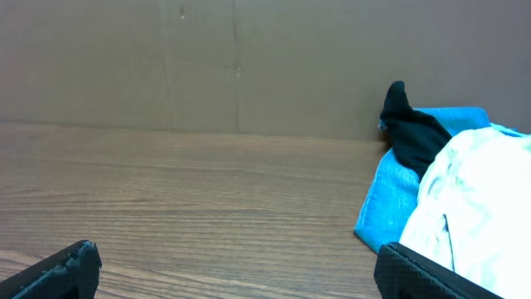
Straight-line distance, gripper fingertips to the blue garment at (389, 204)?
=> About 37.1 cm
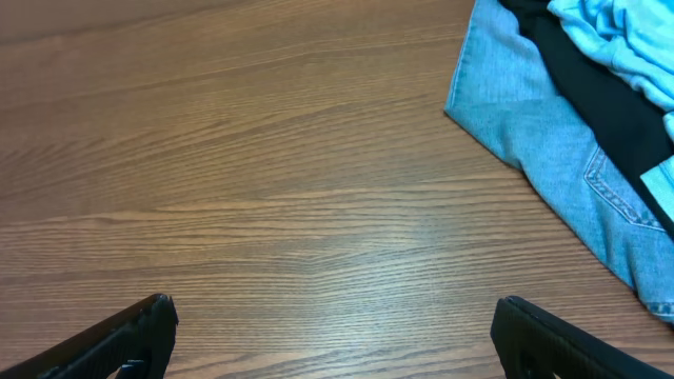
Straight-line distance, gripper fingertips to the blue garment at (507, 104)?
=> About 36.3 cm
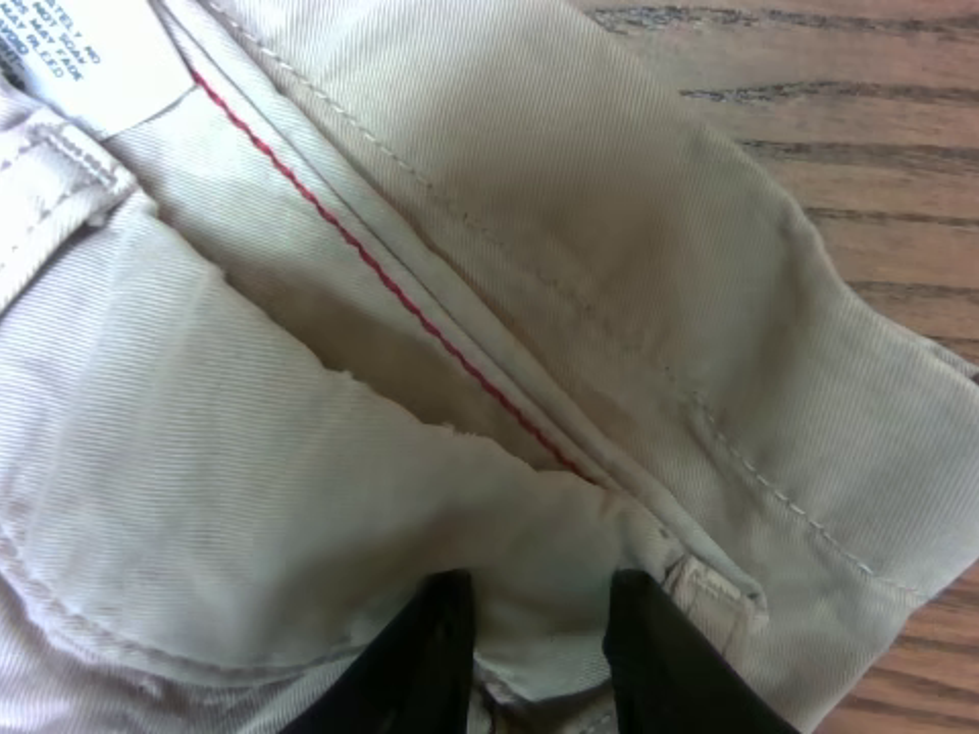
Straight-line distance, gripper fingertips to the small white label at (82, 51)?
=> About 10.3 cm
